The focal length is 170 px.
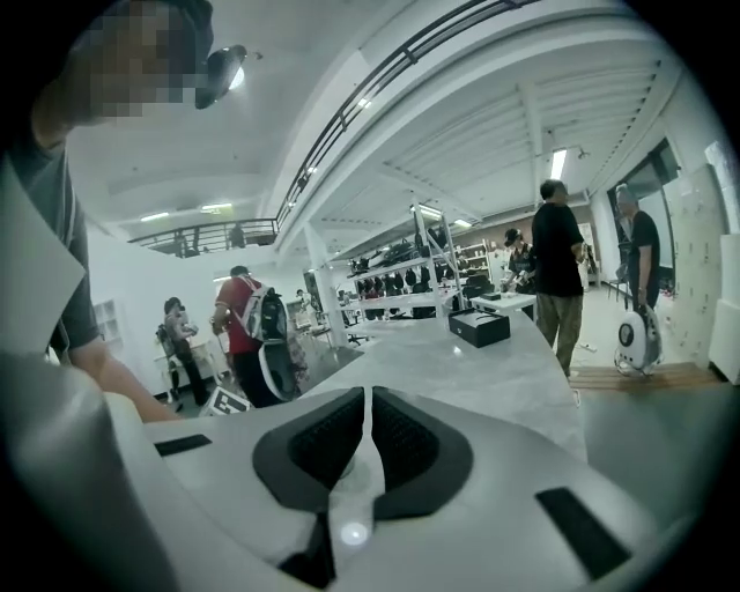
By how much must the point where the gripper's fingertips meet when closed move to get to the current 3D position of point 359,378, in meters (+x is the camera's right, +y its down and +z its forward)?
(-0.030, 0.201, 0.450)

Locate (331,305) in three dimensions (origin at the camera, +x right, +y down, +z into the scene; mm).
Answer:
(-678, 56, 2998)

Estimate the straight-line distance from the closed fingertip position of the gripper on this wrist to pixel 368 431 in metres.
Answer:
0.303

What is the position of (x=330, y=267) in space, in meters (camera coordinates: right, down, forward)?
(-0.715, -0.623, 3.038)

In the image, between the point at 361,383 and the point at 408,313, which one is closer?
the point at 361,383

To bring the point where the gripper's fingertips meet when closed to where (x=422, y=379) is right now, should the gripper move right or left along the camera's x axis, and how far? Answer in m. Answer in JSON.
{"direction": "right", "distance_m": 0.155}

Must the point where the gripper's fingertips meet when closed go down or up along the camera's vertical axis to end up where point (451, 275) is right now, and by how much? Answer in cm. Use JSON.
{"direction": "up", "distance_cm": 38.4}

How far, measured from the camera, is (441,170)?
234.8cm

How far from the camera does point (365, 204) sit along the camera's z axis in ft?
10.578

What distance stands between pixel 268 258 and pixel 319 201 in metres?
3.090

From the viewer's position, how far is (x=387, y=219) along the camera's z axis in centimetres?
433.2

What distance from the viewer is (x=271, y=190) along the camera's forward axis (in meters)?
4.773

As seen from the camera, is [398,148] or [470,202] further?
[470,202]

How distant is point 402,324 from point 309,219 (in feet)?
7.703

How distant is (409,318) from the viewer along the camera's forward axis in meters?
2.851

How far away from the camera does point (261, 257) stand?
442.6 centimetres

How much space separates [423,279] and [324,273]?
1687 millimetres

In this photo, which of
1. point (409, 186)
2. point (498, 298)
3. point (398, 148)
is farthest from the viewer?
point (409, 186)

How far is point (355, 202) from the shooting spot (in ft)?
10.047

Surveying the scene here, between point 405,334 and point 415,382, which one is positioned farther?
point 405,334

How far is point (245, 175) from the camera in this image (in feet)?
13.687

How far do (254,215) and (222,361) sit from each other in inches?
263.18

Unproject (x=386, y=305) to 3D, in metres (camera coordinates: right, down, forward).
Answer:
(0.194, 0.038, 2.044)

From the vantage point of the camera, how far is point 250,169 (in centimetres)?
402.1

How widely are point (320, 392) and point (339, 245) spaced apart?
550.5 cm

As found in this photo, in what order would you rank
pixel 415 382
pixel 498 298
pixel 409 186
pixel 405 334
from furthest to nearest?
pixel 409 186 > pixel 498 298 > pixel 405 334 > pixel 415 382

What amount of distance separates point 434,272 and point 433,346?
1003 millimetres
